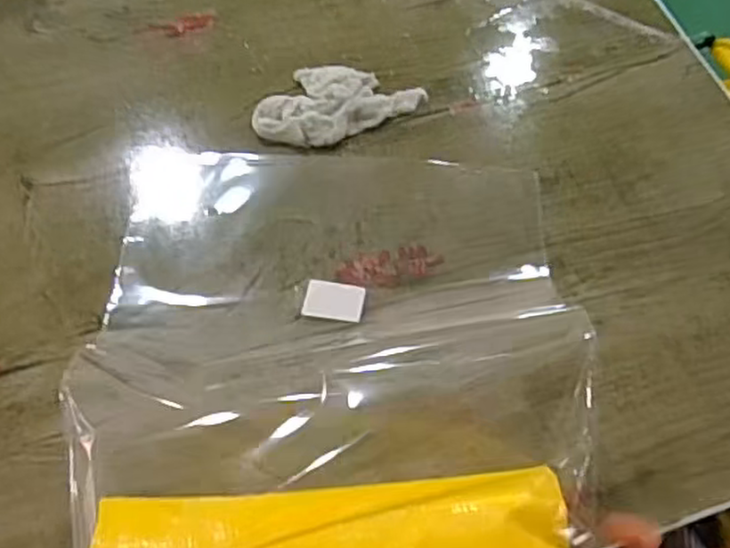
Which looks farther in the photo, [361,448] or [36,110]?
[36,110]

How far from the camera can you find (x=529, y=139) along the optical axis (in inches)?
21.75

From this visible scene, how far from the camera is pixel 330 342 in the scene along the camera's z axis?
453 mm

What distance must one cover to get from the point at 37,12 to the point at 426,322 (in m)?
0.428

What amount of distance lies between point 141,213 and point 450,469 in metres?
0.278

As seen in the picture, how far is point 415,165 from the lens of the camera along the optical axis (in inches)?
21.08

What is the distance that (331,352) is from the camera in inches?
17.72

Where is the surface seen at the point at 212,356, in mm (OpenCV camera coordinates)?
(-95, 51, 434)

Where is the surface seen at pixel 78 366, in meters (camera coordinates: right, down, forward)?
(-0.164, 0.053, 0.399)

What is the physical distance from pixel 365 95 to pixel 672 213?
0.251 meters

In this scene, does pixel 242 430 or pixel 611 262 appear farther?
pixel 611 262

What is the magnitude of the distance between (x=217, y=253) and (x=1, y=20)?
0.971 ft

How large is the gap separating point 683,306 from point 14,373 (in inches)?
17.69

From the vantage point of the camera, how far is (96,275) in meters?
0.476

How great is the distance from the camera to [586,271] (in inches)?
19.57

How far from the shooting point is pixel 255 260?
48.8cm

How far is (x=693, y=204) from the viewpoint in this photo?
529mm

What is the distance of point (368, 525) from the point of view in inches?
13.37

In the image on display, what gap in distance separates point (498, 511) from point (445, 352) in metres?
0.118

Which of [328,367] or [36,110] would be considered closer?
[328,367]

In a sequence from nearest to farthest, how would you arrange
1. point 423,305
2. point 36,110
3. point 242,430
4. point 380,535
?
point 380,535 → point 242,430 → point 423,305 → point 36,110

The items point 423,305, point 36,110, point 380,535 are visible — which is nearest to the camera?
point 380,535

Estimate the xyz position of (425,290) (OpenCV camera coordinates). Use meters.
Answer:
(0.041, 0.011, 0.480)
